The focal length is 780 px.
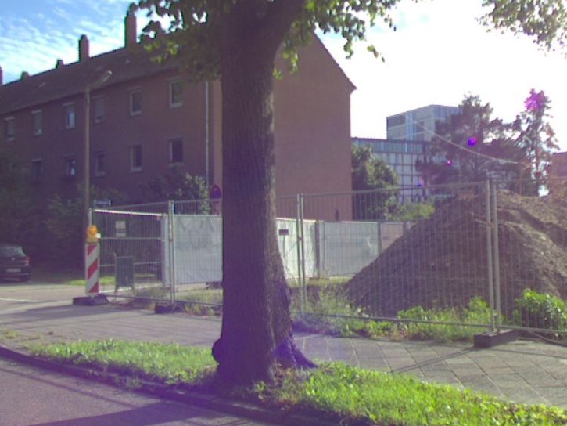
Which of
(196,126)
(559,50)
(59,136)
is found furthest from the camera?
(59,136)

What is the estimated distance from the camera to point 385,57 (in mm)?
8943

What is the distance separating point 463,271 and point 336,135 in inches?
1018

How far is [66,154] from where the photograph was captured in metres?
44.6

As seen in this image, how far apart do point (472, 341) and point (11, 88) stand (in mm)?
54654

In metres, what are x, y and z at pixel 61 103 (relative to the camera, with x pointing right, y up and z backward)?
(-12.36, 5.95, -45.21)

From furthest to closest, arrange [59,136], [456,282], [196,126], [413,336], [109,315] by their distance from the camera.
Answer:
[59,136] → [196,126] → [456,282] → [109,315] → [413,336]

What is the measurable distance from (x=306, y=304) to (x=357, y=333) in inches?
387

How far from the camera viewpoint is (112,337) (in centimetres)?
1109

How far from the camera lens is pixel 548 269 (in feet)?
48.3

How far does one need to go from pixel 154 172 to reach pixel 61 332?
2699cm

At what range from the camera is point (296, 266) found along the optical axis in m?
24.7

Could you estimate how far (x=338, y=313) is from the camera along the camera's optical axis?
1109cm

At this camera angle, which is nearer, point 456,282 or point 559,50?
point 559,50

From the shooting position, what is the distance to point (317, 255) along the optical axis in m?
25.8

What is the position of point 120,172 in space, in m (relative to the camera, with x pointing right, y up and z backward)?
(-8.17, 1.99, -40.60)

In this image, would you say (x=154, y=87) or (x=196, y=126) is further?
(x=154, y=87)

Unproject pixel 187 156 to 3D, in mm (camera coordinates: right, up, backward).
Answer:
(-4352, 2553, -36564)

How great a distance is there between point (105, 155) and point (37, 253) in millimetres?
5911

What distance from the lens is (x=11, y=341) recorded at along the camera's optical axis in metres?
10.9

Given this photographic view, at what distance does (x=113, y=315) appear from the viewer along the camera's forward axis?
46.6ft

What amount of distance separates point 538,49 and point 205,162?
25.4 metres

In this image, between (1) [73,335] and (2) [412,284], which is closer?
(1) [73,335]
